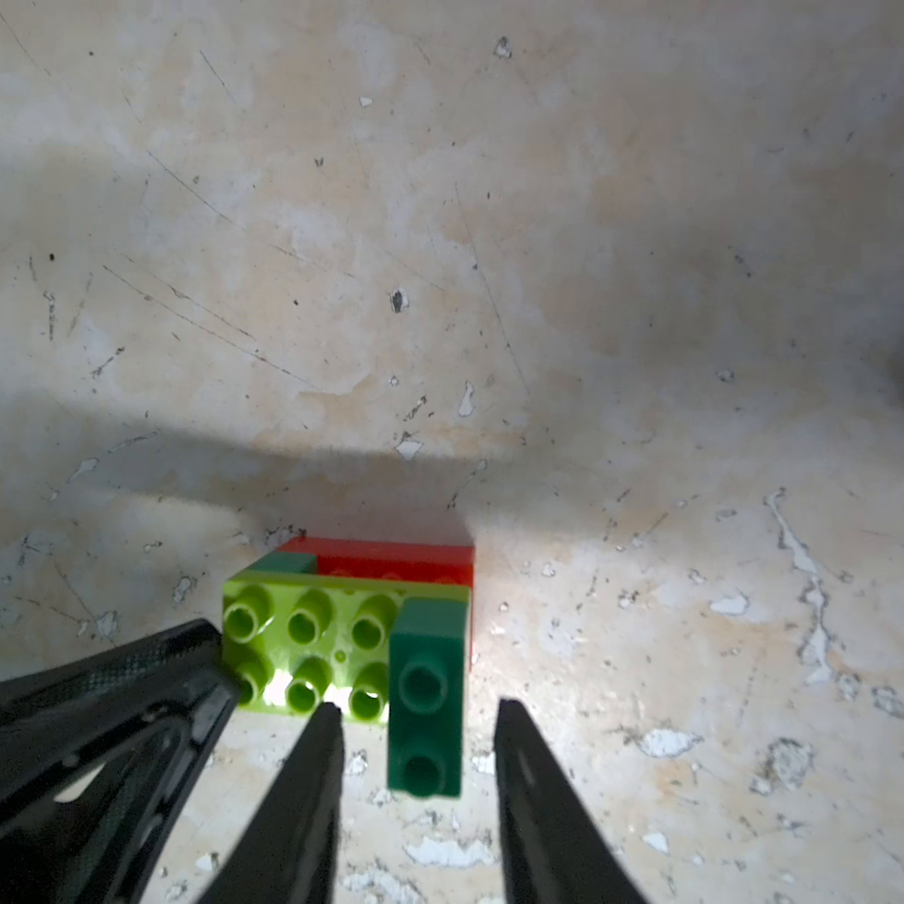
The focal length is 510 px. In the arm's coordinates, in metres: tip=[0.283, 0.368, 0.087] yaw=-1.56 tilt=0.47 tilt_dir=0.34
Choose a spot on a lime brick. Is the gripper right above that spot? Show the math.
Lime brick: pixel (308, 650)
Going straight down, the gripper lands at: (410, 715)
Gap right in the picture ≈ -0.028 m
Gap up in the picture ≈ 0.003 m
Picture right, in the arm's axes = (cos(yaw), sin(yaw)) = (cos(-1.56), sin(-1.56)) = (0.011, -1.000)
Picture up, in the arm's axes = (-sin(yaw), cos(yaw)) = (1.000, 0.011)
Move = gap right * picture right + gap up * picture up = -0.028 * (0.011, -1.000) + 0.003 * (1.000, 0.011) = (0.003, 0.028) m
Target = tip + move = (0.283, 0.368) + (0.003, 0.028) = (0.286, 0.396) m
Distance to move = sqrt(0.003^2 + 0.028^2) = 0.028 m
Lined up (within 0.02 m)? 0.028 >= 0.02, so no
